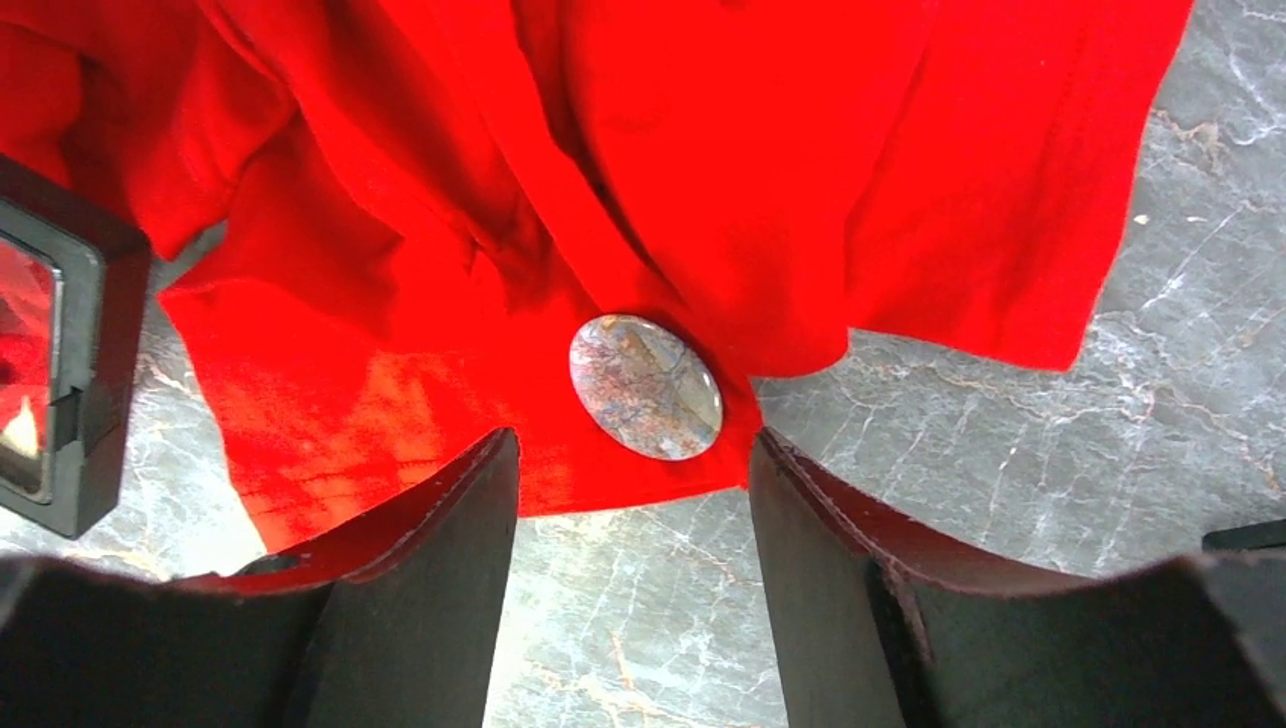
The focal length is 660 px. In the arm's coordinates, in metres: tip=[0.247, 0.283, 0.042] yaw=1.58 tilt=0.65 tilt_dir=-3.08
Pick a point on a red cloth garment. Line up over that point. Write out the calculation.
Red cloth garment: pixel (769, 173)
Going straight down, the gripper lands at: (636, 413)
Offset right in the picture: about 0.027 m
Offset up in the picture: about 0.058 m
Picture right, in the arm's axes = (cos(yaw), sin(yaw)) = (cos(1.58), sin(1.58)) = (-0.009, 1.000)
Picture up, in the arm's axes = (-sin(yaw), cos(yaw)) = (-1.000, -0.009)
Move = offset right * picture right + offset up * picture up = 0.027 * (-0.009, 1.000) + 0.058 * (-1.000, -0.009) = (-0.058, 0.026) m
New position = tip + move = (0.247, 0.283) + (-0.058, 0.026) = (0.189, 0.309) m
Distance to move = sqrt((-0.058)^2 + 0.026^2) = 0.064 m
Already lined up (within 0.02 m)? 0.064 >= 0.02, so no
